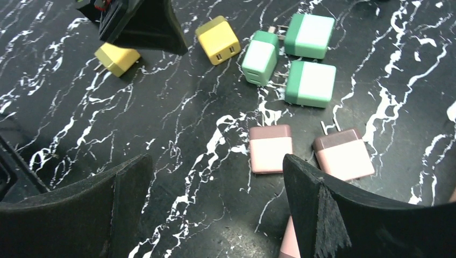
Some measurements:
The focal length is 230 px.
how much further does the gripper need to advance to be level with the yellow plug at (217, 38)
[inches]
Approx. 7.0 inches.

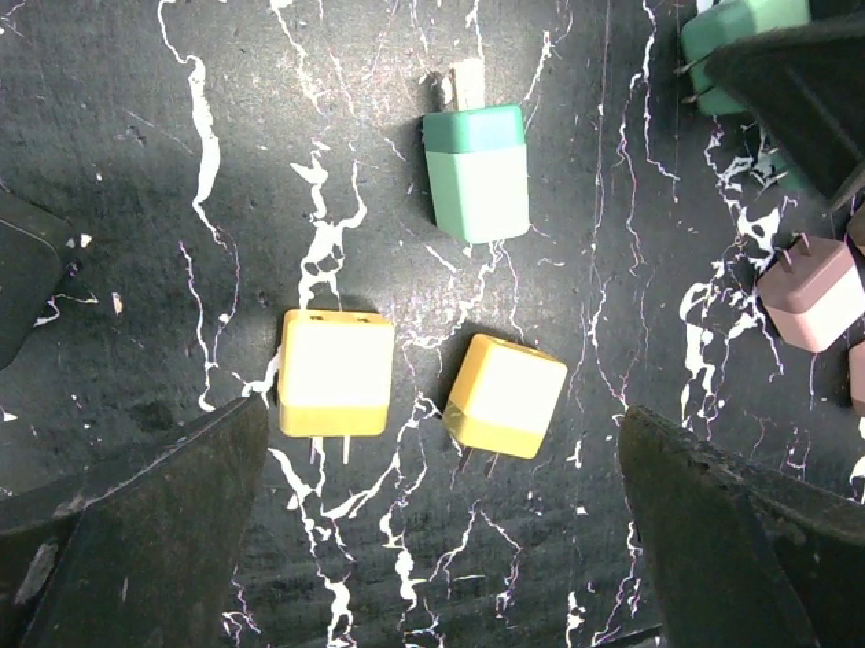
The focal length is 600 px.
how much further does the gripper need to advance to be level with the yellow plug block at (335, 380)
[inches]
Approx. 1.8 inches.

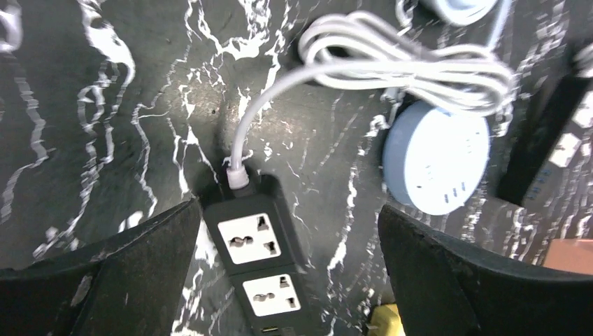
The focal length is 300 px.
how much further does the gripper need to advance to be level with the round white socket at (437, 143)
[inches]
Approx. 4.2 inches.

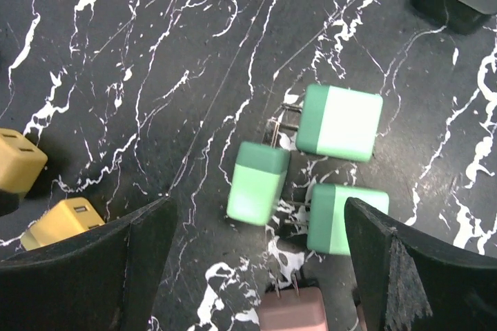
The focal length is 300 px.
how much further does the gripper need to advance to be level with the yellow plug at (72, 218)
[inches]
Approx. 1.0 inches.

